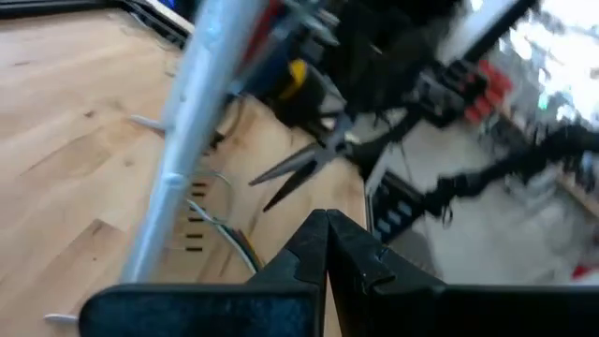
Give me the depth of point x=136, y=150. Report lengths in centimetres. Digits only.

45

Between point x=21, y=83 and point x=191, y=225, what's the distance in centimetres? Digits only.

30

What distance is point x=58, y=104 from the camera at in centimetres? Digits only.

42

